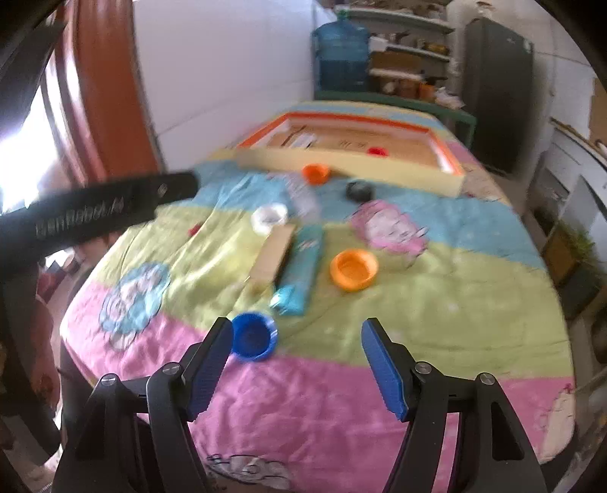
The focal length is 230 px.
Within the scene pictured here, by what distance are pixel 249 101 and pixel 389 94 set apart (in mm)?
823

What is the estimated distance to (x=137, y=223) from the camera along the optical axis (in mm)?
70

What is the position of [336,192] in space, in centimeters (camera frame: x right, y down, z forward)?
(4.0, -7.3, 24.7)

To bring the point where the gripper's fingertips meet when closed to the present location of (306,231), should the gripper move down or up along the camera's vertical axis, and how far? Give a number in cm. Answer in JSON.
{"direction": "up", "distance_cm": 6.0}

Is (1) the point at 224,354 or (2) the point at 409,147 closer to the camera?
(1) the point at 224,354

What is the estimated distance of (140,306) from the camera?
157 millimetres

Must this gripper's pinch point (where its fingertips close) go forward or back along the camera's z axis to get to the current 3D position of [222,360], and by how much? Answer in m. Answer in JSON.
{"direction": "back", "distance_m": 0.031}

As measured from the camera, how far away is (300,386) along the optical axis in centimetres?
11.8

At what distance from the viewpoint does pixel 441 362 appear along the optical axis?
4.61 inches

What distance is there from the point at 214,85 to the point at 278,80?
1.078ft

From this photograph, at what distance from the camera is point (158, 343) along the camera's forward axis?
137mm

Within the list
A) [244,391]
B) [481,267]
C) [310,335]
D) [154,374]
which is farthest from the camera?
[481,267]

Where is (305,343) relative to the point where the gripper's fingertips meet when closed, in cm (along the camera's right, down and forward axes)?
(0.2, 1.5, 0.7)

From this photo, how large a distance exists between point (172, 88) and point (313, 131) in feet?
0.886

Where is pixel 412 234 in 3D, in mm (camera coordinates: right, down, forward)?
(104, -23, 196)

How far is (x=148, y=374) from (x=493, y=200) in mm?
432

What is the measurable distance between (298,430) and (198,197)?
0.263 metres

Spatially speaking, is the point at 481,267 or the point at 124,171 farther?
the point at 124,171

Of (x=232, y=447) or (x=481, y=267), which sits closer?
(x=232, y=447)

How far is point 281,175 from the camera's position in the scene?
274 millimetres

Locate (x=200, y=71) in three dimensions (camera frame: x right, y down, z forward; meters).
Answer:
(-0.170, -0.323, 0.279)

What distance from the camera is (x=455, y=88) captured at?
4.211 ft

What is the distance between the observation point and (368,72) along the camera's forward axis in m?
0.831

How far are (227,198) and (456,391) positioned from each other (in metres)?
0.263

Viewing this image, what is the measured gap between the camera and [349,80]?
857 mm

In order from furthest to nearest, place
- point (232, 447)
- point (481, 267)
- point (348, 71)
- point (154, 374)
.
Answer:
point (348, 71) > point (481, 267) > point (232, 447) > point (154, 374)

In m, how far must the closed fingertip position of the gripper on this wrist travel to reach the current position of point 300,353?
0.020
